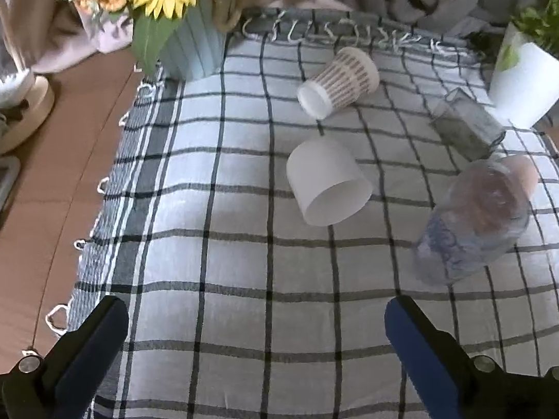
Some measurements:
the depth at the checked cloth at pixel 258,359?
24.2 cm or so.
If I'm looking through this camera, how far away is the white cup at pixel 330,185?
25.8 cm, roughly.
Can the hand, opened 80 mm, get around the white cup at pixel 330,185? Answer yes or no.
Yes
